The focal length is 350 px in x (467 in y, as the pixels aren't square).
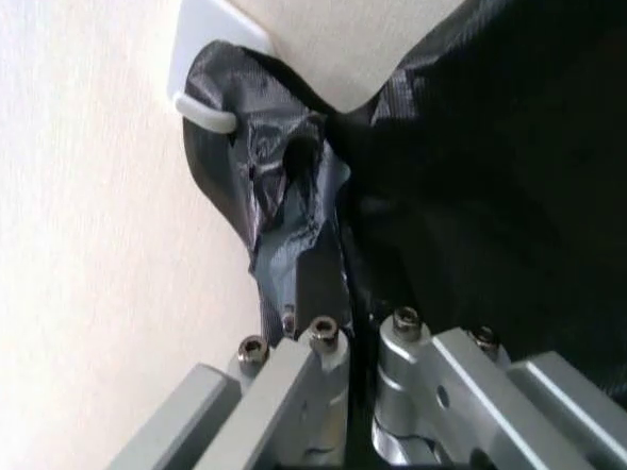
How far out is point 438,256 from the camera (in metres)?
0.155

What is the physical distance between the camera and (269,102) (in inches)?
5.11

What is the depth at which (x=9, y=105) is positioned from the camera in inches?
9.09

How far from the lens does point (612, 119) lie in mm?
125

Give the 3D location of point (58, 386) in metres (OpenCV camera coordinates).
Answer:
(-0.273, 0.122, 0.357)

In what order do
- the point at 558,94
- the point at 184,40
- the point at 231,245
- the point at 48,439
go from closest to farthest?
1. the point at 558,94
2. the point at 184,40
3. the point at 231,245
4. the point at 48,439

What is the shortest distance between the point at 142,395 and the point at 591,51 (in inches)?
13.99

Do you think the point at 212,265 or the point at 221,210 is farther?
the point at 212,265

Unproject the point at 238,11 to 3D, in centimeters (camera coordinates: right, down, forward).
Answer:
(-3.5, -7.9, 16.2)

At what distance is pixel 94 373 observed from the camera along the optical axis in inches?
12.81

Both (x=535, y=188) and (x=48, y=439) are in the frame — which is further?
(x=48, y=439)

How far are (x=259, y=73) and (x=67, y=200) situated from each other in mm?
203

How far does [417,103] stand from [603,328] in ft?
0.377

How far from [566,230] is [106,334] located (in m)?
0.330

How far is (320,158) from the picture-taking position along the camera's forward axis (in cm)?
12.5

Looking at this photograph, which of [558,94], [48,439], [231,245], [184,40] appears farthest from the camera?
[48,439]

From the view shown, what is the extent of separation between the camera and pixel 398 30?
145 millimetres

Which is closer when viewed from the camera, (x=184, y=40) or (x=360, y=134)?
(x=360, y=134)

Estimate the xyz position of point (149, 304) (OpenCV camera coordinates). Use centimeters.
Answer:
(-12.7, 4.0, 26.3)

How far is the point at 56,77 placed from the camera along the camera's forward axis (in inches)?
8.27

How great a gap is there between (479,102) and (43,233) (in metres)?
0.317

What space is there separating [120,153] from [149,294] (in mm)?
84

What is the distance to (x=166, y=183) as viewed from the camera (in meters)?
0.215
